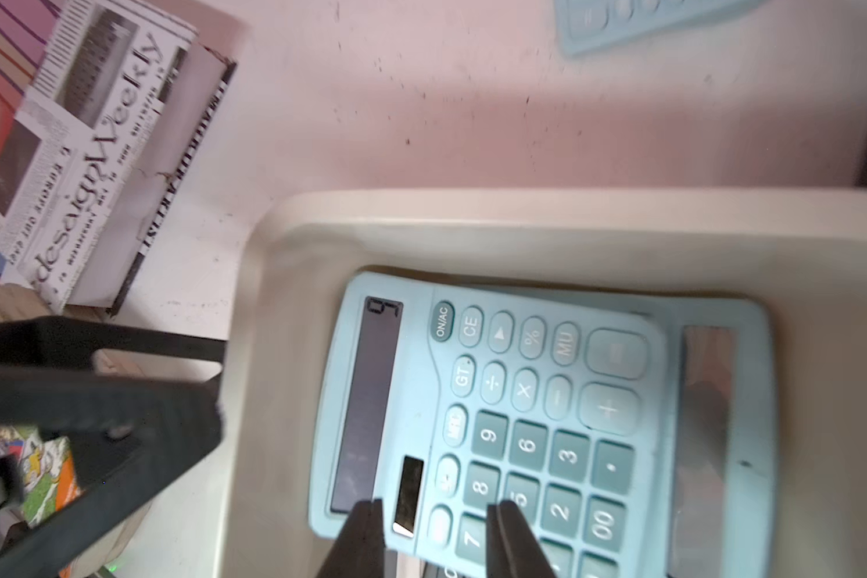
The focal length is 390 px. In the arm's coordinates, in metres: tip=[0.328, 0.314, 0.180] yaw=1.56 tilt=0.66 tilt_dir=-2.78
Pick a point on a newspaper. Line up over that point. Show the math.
Newspaper: at (95, 96)
Going straight down, the gripper lands at: (494, 452)
Gap right in the image ≈ -0.351 m
Gap up in the image ≈ 0.250 m
Image right, in the arm's axes = (cos(yaw), sin(yaw)) = (cos(1.56), sin(1.56)) = (0.011, 1.000)
Image up, in the arm's axes = (-sin(yaw), cos(yaw)) = (-1.000, 0.011)
Move = gap right * image right + gap up * image up = -0.351 * (0.011, 1.000) + 0.250 * (-1.000, 0.011) = (-0.254, -0.348) m
New position = tip + move = (0.328, 0.314) + (-0.254, -0.348) = (0.074, -0.034) m
Length of the move = sqrt((-0.254)^2 + (-0.348)^2) = 0.431 m
Lined up already (within 0.02 m)? 0.431 >= 0.02, so no
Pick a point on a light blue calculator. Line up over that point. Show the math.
Light blue calculator: at (590, 407)
Going straight down, the gripper lands at: (494, 452)
Gap right in the image ≈ 0.040 m
Gap up in the image ≈ 0.020 m
Image right, in the arm's axes = (cos(yaw), sin(yaw)) = (cos(1.56), sin(1.56)) = (0.011, 1.000)
Image up, in the arm's axes = (-sin(yaw), cos(yaw)) = (-1.000, 0.011)
Move = gap right * image right + gap up * image up = 0.040 * (0.011, 1.000) + 0.020 * (-1.000, 0.011) = (-0.020, 0.040) m
New position = tip + move = (0.328, 0.314) + (-0.020, 0.040) = (0.308, 0.354) m
Length of the move = sqrt((-0.020)^2 + 0.040^2) = 0.045 m
Lined up already (within 0.02 m)? 0.045 >= 0.02, so no
